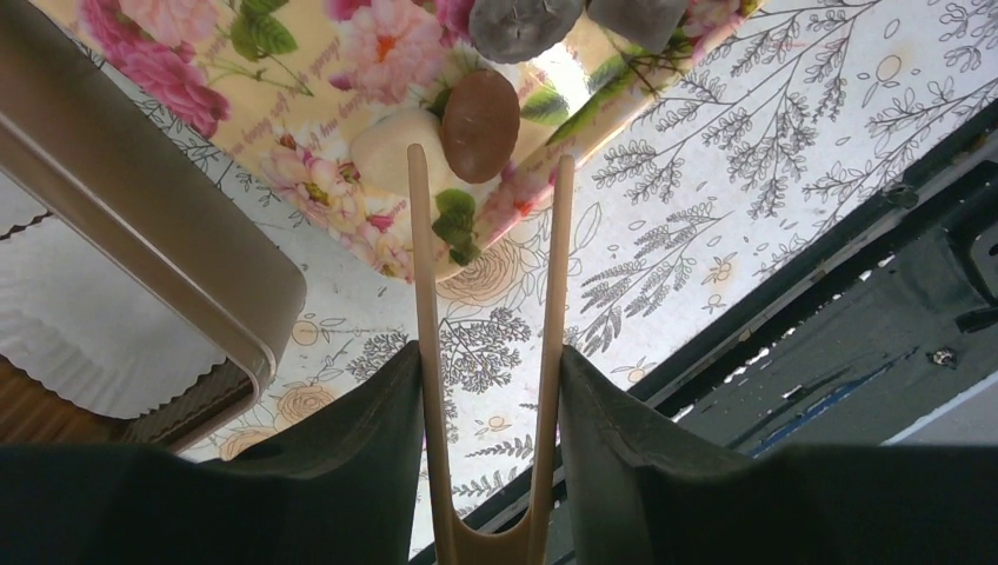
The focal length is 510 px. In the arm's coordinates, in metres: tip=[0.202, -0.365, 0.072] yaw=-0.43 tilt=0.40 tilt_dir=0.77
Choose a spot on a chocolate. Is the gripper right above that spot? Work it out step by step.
Chocolate: pixel (479, 130)
Where the gripper would land: (471, 256)
Error right in the picture ~ 0.001 m
Error up in the picture ~ 0.055 m
Picture right, in the arm's axes = (cos(yaw), sin(yaw)) = (cos(-0.43), sin(-0.43)) = (0.909, -0.417)
Picture up, in the arm's axes = (-sin(yaw), cos(yaw)) = (0.417, 0.909)
Move = error right * picture right + error up * picture up = 0.001 * (0.909, -0.417) + 0.055 * (0.417, 0.909) = (0.024, 0.050) m
Goal = tip + move = (0.202, -0.365) + (0.024, 0.050) = (0.226, -0.315) m
Length of the move = sqrt(0.024**2 + 0.050**2) = 0.055 m
Lined up (within 0.02 m)? 0.055 >= 0.02, so no
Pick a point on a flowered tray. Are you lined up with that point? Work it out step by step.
Flowered tray: pixel (281, 73)
Where the gripper would land: (471, 256)
Error right in the picture ~ -0.060 m
Error up in the picture ~ 0.070 m
Picture right, in the arm's axes = (cos(yaw), sin(yaw)) = (cos(-0.43), sin(-0.43)) = (0.909, -0.417)
Picture up, in the arm's axes = (-sin(yaw), cos(yaw)) = (0.417, 0.909)
Move = error right * picture right + error up * picture up = -0.060 * (0.909, -0.417) + 0.070 * (0.417, 0.909) = (-0.025, 0.089) m
Goal = tip + move = (0.202, -0.365) + (-0.025, 0.089) = (0.177, -0.276) m
Length of the move = sqrt((-0.025)**2 + 0.089**2) = 0.092 m
Lined up (within 0.02 m)? 0.092 >= 0.02, so no
